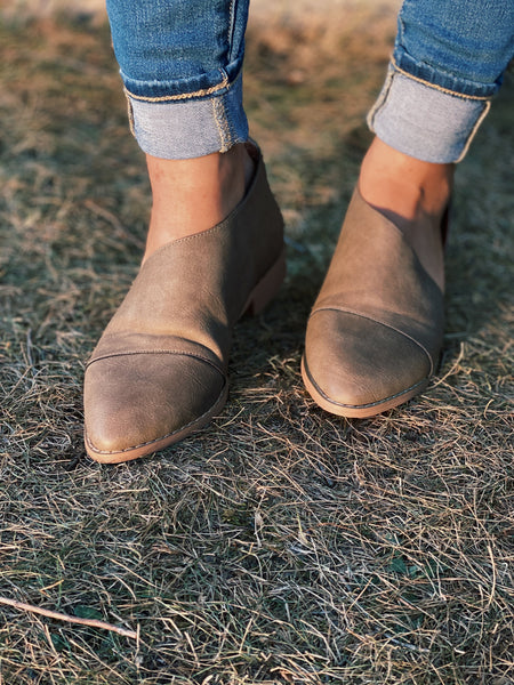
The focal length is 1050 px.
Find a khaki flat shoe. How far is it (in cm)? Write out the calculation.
Location: (181, 331)
Edges: (98, 459), (270, 192)
Apparent size = √((270 − 98)² + (459 − 192)²) = 318 px
True size ≈ 23.4 cm
Depth = focal length × true size ÷ apparent size = 1050 × 23.4 ÷ 318 = 77.3 cm
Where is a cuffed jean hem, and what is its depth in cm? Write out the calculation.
Location: (426, 118)
Edges: (375, 104), (475, 131)
Apparent size = √((475 − 375)² + (131 − 104)²) = 104 px
True size ≈ 7.8 cm
Depth = focal length × true size ÷ apparent size = 1050 × 7.8 ÷ 104 = 78.8 cm
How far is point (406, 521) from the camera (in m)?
0.727
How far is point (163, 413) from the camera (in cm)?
73.7
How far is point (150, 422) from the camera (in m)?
0.731
